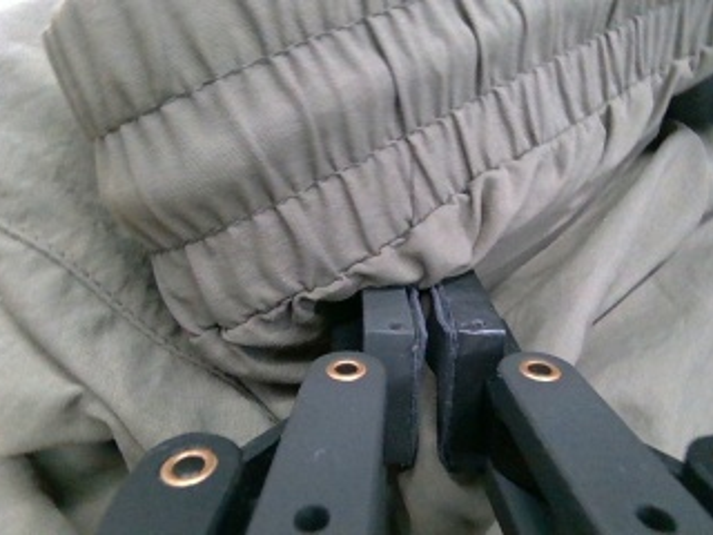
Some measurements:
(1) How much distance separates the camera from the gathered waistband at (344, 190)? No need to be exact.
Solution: about 3 in
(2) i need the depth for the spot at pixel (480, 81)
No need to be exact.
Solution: about 4 in
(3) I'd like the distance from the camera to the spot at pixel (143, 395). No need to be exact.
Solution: about 4 in
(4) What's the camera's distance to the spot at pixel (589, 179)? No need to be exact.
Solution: about 5 in
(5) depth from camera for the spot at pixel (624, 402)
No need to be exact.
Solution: about 4 in
